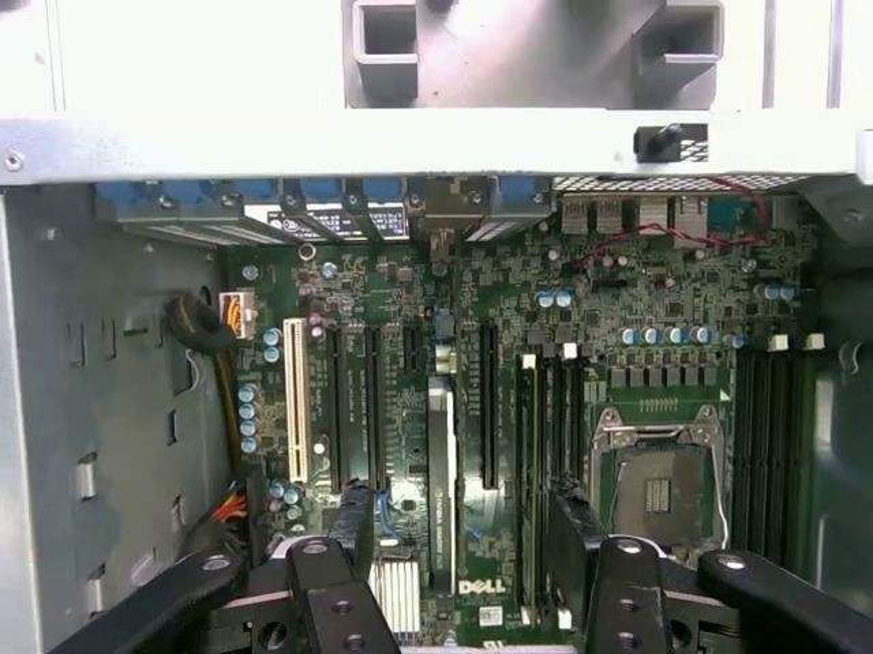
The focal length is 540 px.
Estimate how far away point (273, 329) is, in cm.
28.1
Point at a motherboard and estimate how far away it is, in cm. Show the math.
Location: (562, 350)
Opposite edges: (243, 450), (761, 399)
Size in the image = √((761 − 243)² + (450 − 399)²) = 521 px
Real size ≈ 28.4 cm
Distance from the camera = focal length × real size ÷ size in the image = 540 × 28.4 ÷ 521 = 29.4 cm
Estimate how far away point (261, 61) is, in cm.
29.6
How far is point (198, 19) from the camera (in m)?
0.294
